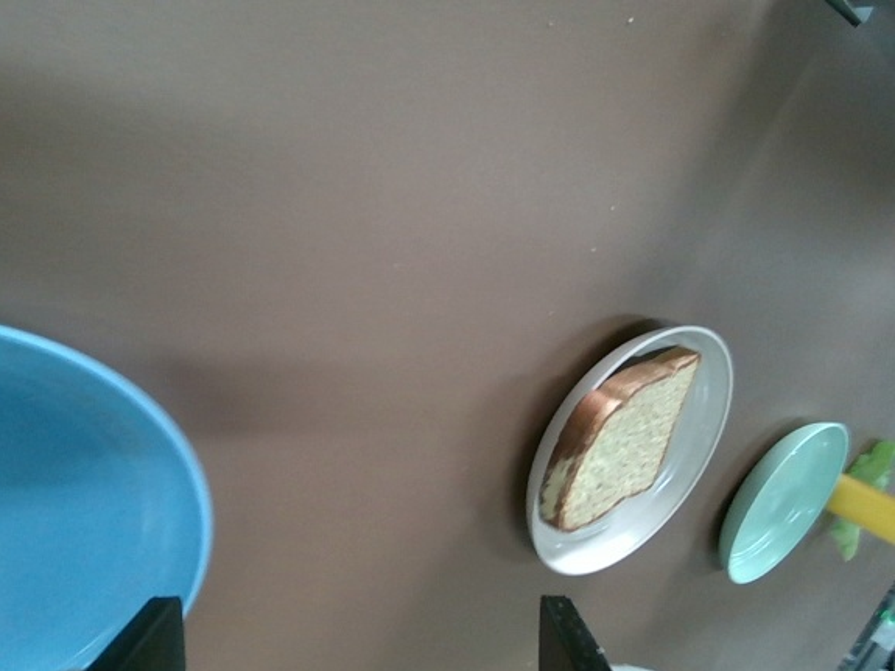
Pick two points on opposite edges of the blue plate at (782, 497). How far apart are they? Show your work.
Physical span ≈ 18.6 cm
Edge pixels: (727, 570), (837, 423)
Apparent span = √((837 - 727)² + (570 - 423)²) = 184 px
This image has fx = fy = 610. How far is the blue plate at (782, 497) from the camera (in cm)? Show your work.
Distance from the camera = focal length · physical span / apparent span = 610 · 18.6 / 184 = 61.7 cm
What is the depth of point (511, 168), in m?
0.29
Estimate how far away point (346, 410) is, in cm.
29.6
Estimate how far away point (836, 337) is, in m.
0.57
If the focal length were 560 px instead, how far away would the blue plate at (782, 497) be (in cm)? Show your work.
Distance from the camera = focal length · physical span / apparent span = 560 · 18.6 / 184 = 56.6 cm
